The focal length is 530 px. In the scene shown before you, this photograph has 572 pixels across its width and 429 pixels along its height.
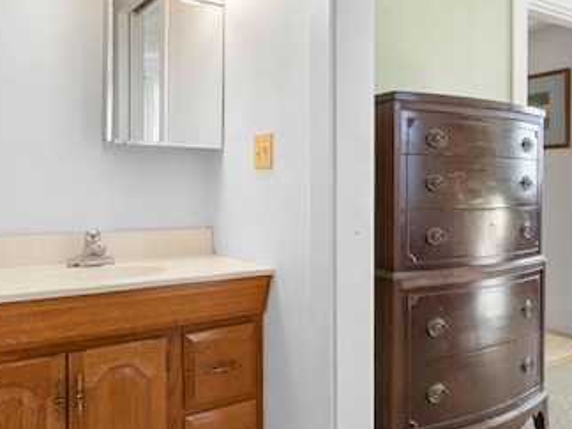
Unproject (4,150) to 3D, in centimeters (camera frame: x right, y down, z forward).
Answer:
(-102, -23, 190)

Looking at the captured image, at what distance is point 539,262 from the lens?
7.46 ft

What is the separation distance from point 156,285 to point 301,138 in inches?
25.6

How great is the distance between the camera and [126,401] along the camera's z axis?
5.45ft

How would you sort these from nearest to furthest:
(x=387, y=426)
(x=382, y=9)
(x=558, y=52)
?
(x=387, y=426) → (x=382, y=9) → (x=558, y=52)

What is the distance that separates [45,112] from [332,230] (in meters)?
1.20

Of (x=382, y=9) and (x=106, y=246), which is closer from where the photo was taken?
(x=106, y=246)

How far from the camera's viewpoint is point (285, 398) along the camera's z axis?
1841 millimetres

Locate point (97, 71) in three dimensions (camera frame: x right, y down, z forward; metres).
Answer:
(-0.74, -0.57, 2.06)

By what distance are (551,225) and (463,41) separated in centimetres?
185

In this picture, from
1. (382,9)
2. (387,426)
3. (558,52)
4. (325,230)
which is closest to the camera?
(325,230)

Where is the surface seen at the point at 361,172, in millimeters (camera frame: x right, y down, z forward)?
(229, -131, 1605)

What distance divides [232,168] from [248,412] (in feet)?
2.99

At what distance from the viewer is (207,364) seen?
5.93ft

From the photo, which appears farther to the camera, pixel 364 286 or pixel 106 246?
pixel 106 246

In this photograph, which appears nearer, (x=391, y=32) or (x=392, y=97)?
(x=392, y=97)

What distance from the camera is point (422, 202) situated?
188cm

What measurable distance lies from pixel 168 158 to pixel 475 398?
1.54 m

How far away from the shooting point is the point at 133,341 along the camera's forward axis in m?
1.67

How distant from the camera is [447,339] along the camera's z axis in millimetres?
1954

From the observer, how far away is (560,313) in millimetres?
3925

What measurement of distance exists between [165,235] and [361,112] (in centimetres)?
102

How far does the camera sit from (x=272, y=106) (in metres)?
1.85
